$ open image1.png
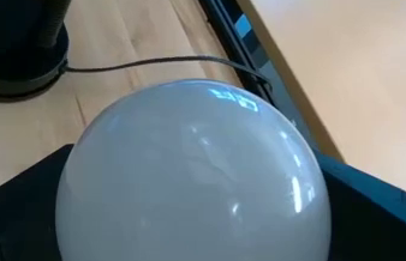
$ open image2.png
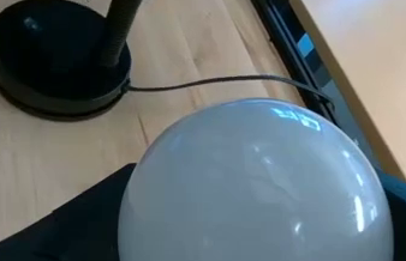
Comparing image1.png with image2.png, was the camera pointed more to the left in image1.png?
No
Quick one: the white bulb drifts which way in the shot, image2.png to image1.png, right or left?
Left
